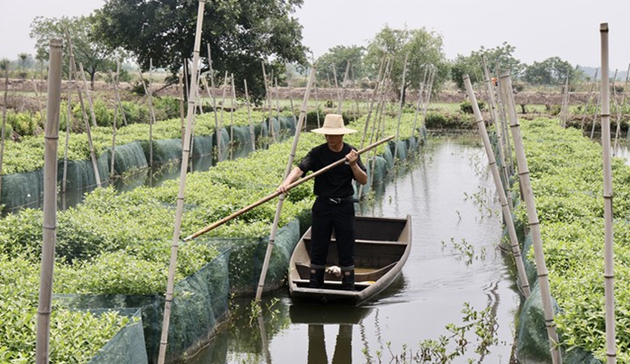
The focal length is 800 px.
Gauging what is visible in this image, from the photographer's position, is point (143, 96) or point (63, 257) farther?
point (143, 96)

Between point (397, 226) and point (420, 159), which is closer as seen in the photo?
point (397, 226)

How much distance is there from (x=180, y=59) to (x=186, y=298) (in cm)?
3162

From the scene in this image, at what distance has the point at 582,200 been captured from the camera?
37.9 ft

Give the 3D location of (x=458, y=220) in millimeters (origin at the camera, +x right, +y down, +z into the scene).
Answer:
(2961, 789, 16484)

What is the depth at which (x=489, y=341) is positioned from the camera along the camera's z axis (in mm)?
8719

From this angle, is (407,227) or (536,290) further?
(407,227)

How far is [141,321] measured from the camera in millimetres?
6641

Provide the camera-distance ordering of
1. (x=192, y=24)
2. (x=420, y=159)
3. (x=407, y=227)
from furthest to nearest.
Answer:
(x=192, y=24), (x=420, y=159), (x=407, y=227)

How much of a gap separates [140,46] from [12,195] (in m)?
23.1

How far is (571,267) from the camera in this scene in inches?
311

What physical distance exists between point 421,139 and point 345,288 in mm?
24352

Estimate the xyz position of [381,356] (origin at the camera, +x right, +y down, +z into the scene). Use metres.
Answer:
(0.69, 1.81, 8.32)

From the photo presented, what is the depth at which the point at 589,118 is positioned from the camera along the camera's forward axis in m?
39.1

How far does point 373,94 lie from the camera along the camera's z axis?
1507cm

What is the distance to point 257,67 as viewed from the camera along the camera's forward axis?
125 feet

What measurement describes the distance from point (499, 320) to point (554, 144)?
39.4ft

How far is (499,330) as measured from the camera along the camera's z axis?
9.34 meters

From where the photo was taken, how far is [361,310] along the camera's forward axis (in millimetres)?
9828

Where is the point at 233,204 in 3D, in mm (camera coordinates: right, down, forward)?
(-1141, 309, 11195)

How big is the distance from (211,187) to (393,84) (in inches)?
1783

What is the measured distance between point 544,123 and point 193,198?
75.2 ft

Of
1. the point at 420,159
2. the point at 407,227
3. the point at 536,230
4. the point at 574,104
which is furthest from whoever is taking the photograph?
the point at 574,104
